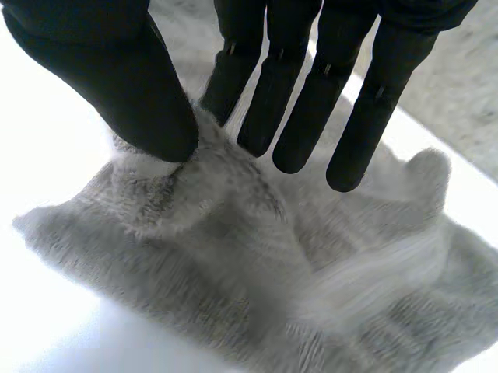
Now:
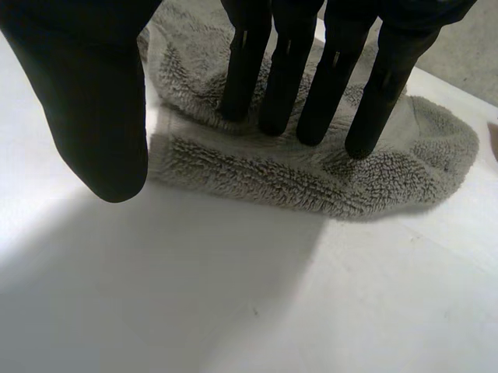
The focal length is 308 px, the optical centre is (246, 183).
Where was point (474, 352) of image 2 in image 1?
out of view
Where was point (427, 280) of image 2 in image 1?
out of view
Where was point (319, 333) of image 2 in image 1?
out of view
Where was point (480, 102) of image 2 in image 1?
out of view
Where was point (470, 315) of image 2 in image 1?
out of view
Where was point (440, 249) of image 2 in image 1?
out of view
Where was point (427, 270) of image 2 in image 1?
out of view
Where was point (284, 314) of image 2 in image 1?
out of view
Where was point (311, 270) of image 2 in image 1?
out of view
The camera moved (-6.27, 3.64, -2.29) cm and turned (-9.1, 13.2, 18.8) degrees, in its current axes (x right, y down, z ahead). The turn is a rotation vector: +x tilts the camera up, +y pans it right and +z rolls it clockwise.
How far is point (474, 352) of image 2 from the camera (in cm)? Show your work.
Same point in image 1: out of view, so can't triangulate
Depth by eye ≈ 12.4 cm
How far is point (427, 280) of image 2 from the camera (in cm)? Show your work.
Same point in image 1: out of view, so can't triangulate
Depth by eye ≈ 14.3 cm
